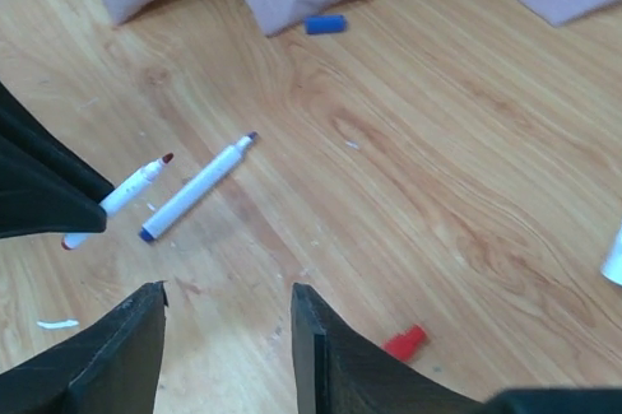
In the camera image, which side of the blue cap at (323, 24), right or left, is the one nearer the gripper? Left.
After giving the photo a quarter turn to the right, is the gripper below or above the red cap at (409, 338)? Above.
